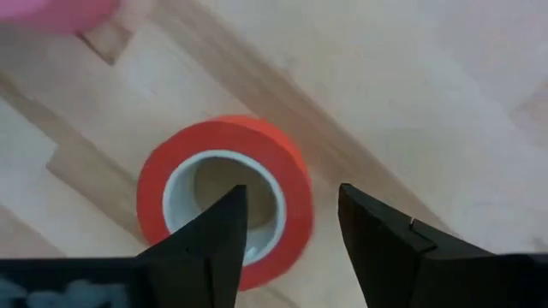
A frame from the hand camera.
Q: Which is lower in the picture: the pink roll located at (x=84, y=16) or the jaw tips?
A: In the picture, the jaw tips appear lower than the pink roll located at (x=84, y=16).
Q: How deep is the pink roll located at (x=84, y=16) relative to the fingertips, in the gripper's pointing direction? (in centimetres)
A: It's 2.3 cm.
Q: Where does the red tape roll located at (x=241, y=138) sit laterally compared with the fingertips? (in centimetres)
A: Something like 2.2 cm left.
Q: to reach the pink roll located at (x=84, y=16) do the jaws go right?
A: No.
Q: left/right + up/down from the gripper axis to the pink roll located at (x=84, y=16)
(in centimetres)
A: You'd move 8.4 cm left and 6.8 cm up.
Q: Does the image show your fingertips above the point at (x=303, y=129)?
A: No.
